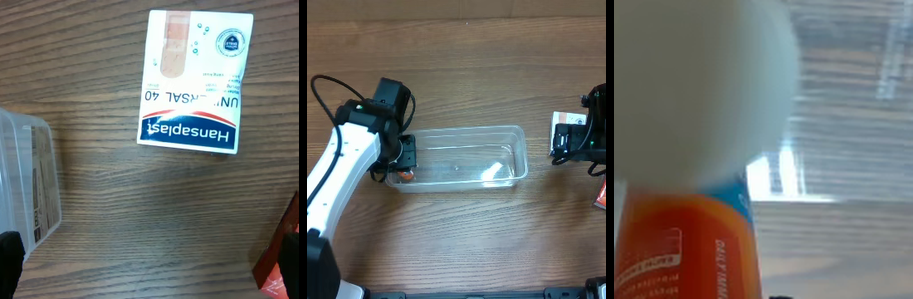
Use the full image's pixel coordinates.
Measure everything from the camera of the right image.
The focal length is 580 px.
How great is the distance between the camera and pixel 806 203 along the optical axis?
212 mm

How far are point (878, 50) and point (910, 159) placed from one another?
4.3cm

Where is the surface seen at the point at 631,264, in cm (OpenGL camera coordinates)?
(-2.1, -1.8, -8.9)

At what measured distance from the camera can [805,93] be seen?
19.3cm

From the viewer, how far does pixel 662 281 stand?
8.4 centimetres

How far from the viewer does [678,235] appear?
0.297ft

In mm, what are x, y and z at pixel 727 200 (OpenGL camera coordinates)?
(-7, -9, -101)

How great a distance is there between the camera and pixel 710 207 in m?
0.10

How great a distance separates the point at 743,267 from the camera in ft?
0.30

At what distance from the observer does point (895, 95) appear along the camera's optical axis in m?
0.20

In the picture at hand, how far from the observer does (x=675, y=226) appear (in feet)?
0.30

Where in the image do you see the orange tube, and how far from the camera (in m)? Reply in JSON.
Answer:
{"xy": [680, 262], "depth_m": 0.086}
